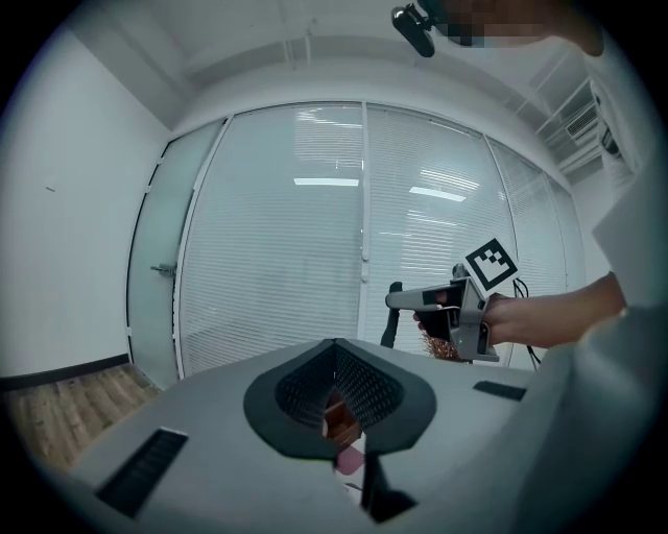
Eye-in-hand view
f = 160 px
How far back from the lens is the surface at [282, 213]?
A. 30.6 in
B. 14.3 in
A
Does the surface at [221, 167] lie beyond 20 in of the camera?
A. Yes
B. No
A
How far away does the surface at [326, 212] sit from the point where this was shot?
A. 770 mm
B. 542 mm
A
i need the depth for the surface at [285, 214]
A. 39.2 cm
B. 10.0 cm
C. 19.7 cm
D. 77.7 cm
D
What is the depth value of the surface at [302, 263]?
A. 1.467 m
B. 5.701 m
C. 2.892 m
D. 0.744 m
D
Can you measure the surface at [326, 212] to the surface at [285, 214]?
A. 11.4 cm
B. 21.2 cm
B
